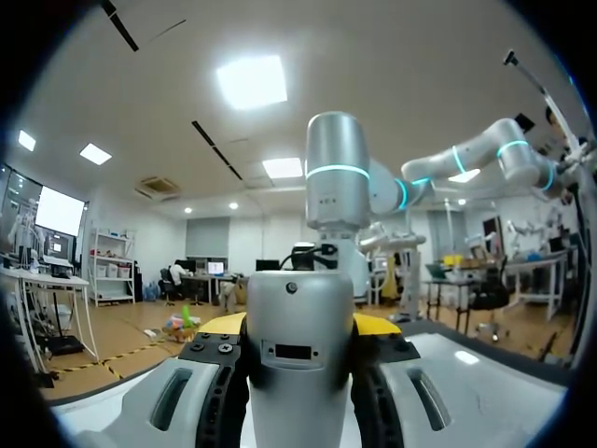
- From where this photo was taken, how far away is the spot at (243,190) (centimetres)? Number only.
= 398.6
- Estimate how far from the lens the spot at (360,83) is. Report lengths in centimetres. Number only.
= 152.9
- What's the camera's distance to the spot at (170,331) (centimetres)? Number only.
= 172.0
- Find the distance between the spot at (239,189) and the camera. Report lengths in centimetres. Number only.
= 398.3
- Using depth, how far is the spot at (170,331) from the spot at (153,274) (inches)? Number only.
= 122.1
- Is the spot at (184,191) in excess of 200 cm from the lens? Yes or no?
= yes
